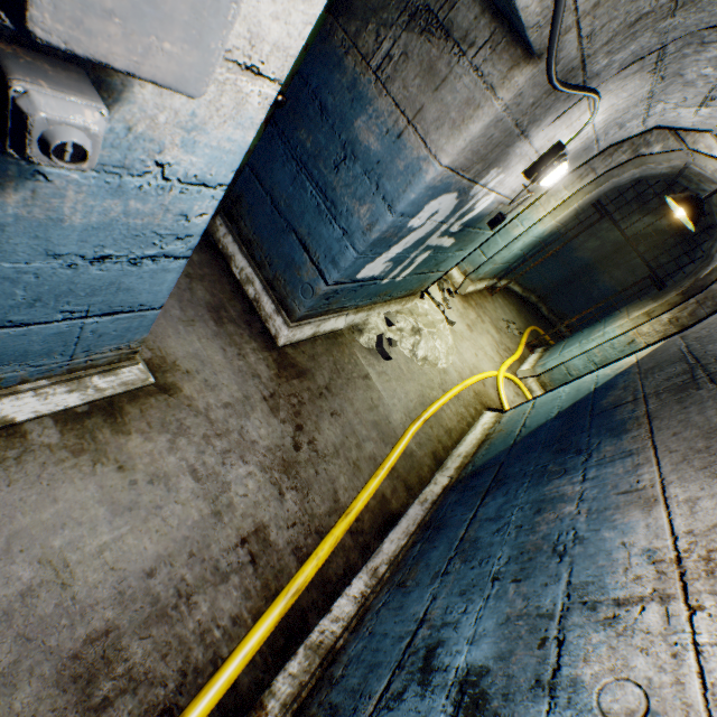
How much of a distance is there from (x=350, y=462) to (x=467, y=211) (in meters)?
2.01

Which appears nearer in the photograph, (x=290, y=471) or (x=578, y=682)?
(x=578, y=682)

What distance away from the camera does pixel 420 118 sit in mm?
1785

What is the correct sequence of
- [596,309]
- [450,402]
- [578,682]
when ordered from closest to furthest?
[578,682], [450,402], [596,309]

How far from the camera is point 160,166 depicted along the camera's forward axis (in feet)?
3.05

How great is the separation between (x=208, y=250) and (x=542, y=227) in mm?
4627

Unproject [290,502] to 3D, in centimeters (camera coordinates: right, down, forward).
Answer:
(-40, 85, 212)

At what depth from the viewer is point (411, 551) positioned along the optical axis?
7.25 feet

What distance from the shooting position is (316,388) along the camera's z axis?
271 cm

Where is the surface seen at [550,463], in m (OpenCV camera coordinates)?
(1.19, 0.65, 2.21)

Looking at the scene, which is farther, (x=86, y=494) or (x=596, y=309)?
(x=596, y=309)

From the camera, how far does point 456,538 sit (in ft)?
6.67

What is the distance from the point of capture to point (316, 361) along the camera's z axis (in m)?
2.86

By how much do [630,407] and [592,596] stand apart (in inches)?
61.8

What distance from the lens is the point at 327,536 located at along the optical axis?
2.12 m

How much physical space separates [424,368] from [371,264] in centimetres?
173

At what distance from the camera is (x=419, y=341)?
393 centimetres

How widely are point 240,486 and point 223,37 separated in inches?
74.8

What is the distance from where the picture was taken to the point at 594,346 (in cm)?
507

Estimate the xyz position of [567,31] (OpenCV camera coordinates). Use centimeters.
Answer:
(80, -125, 137)

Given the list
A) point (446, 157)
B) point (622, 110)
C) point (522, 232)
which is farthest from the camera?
point (522, 232)

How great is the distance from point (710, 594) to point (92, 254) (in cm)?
195
